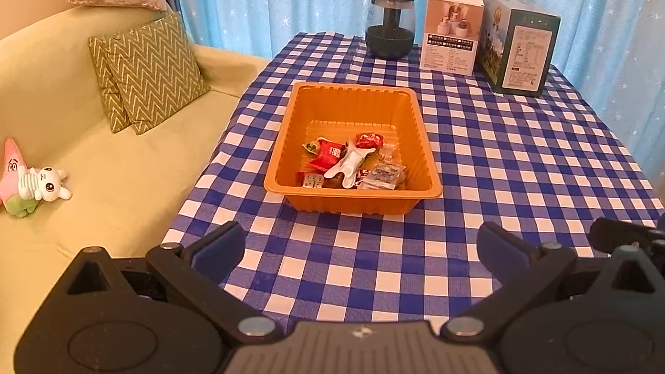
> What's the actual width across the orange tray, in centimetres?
21.8
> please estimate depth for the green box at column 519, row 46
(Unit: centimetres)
71.4
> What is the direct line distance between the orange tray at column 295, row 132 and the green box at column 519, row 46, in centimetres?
51.9
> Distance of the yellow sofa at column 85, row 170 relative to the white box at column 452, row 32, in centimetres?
120.5
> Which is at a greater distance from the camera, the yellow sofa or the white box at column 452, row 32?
yellow sofa
